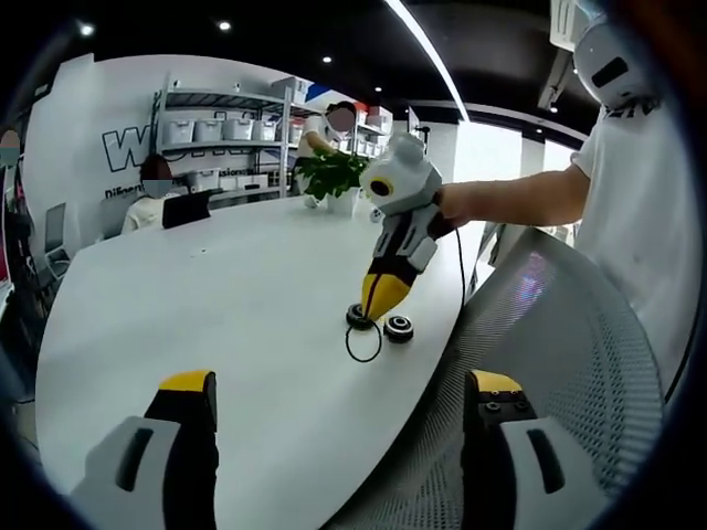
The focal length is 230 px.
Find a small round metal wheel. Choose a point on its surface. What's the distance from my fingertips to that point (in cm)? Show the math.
Where the fingertips would meet: at (354, 377), depth ≈ 11.6 cm
Small round metal wheel: at (399, 328), depth ≈ 29.9 cm
Ahead = object depth - fingertip depth = 29.9 - 11.6 = 18.3 cm
Right of the fingertips ≈ 6.4 cm
Down from the fingertips ≈ 2.1 cm
Straight-line distance = sqrt(ahead^2 + right^2 + down^2) = sqrt(18.3^2 + 6.4^2 + 2.1^2) = 19.5 cm
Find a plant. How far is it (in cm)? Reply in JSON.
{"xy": [333, 173], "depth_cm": 92.4}
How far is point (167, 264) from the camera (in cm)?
45.7
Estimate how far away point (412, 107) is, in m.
4.744
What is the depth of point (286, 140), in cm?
238.3
